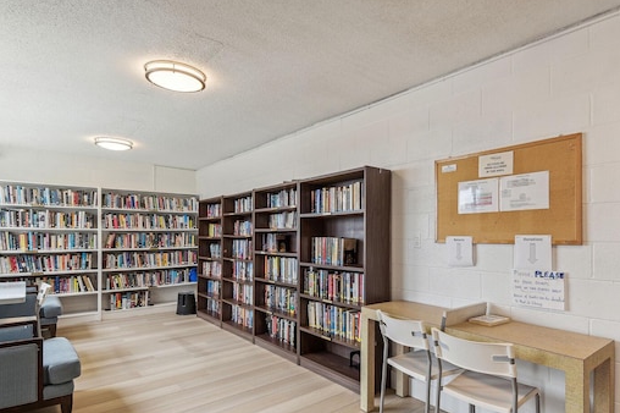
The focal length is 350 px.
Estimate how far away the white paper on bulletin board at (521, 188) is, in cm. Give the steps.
Edge pixels: (499, 191), (549, 191)
True size: about 31.9 cm
Apparent size = 549 - 499 = 50 px
Distance from the camera = focal length * true size / apparent size = 350 * 31.9 / 50 = 223.3 cm
